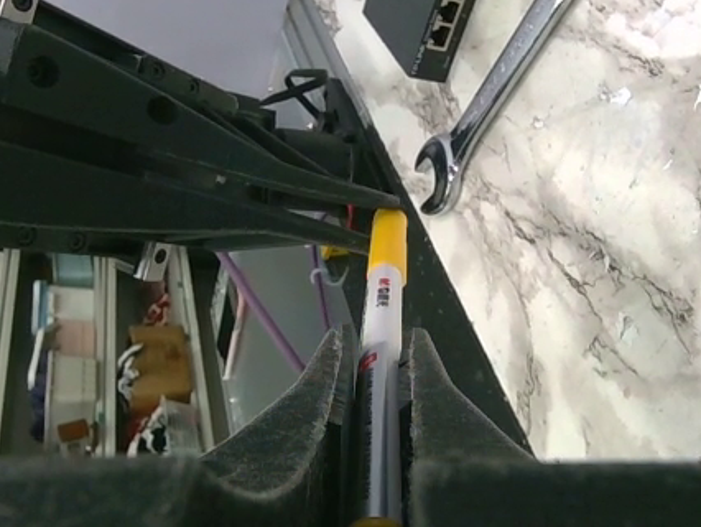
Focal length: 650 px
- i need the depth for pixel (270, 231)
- 8.2 in
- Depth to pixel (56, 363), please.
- 86.6 in
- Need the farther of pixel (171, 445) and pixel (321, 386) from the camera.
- pixel (171, 445)
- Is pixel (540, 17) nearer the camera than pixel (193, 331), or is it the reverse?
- pixel (540, 17)
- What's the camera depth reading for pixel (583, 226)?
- 10.9 in
